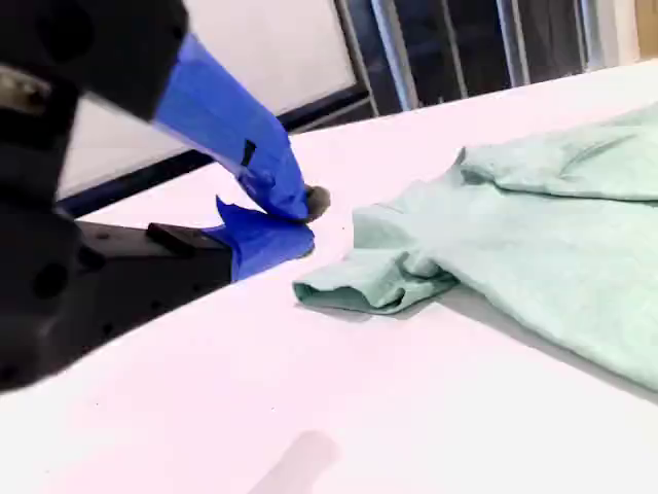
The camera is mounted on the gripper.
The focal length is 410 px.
the spot at pixel column 95, row 385-the spot at pixel column 372, row 459 closer to camera:
the spot at pixel column 372, row 459
the spot at pixel column 346, row 339 distance from viewpoint:
146 millimetres
distance from camera to the spot at pixel column 591, row 358:
101 millimetres
depth at the spot at pixel column 565, row 378:
100 millimetres
the spot at pixel column 540, row 403 depth (from camera):
96 millimetres
